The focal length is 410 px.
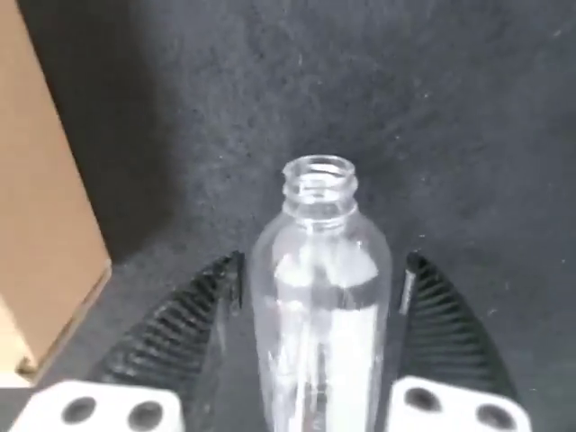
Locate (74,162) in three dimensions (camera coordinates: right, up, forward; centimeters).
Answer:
(-6.7, 1.6, 13.1)

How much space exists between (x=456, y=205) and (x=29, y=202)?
0.410 ft

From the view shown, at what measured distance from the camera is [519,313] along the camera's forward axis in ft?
0.499

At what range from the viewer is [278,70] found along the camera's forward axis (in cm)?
11.5

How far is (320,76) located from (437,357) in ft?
0.255

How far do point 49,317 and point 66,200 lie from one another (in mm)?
35

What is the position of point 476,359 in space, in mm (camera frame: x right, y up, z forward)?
(41, -31, 86)

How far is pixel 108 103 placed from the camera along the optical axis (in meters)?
0.124

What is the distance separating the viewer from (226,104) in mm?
121

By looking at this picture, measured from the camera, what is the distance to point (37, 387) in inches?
7.69

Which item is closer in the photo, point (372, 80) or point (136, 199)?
point (372, 80)

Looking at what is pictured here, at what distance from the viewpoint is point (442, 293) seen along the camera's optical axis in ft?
0.353

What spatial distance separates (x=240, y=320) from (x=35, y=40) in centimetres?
11.7

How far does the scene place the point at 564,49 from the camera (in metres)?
0.108

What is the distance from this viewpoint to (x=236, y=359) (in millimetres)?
174

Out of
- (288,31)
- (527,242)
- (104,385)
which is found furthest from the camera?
(527,242)

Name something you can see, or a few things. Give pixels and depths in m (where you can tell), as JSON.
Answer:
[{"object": "clear bottle", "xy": [319, 298]}, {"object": "box wall", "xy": [45, 226], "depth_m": 0.114}]

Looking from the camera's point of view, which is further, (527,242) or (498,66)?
(527,242)
